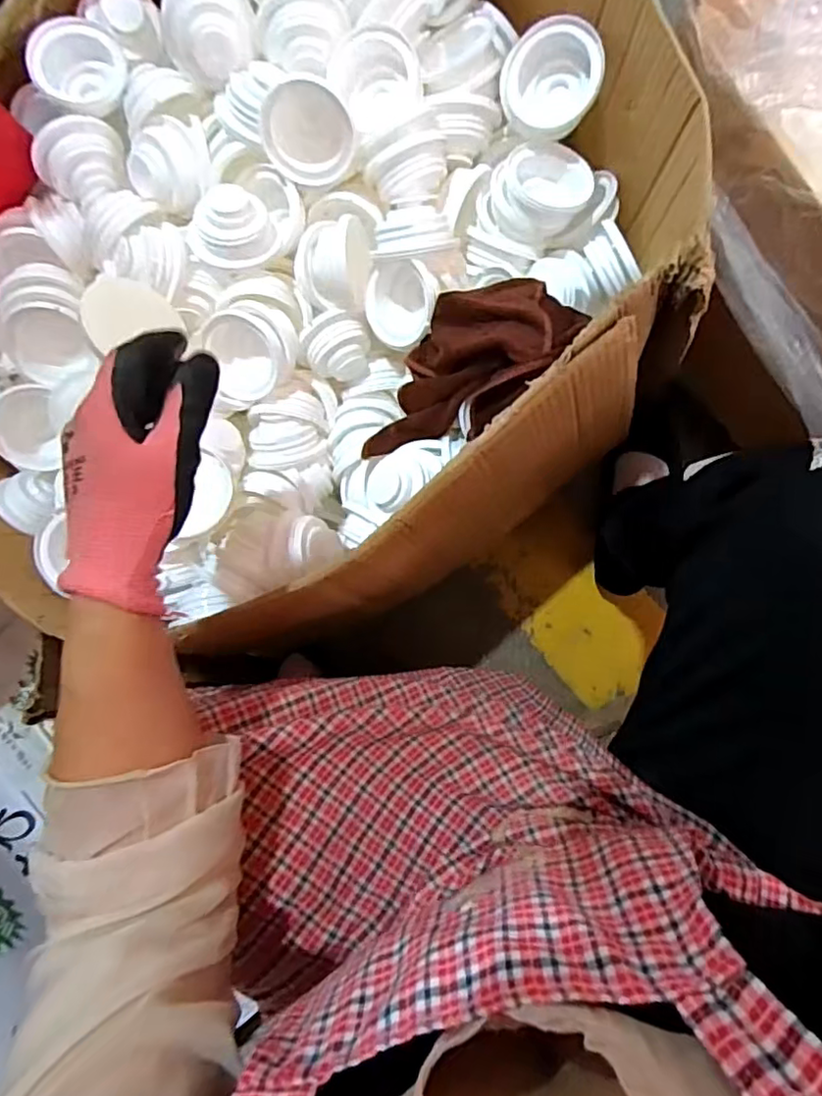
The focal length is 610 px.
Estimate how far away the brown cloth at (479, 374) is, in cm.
49.3
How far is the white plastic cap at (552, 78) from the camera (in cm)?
48.9
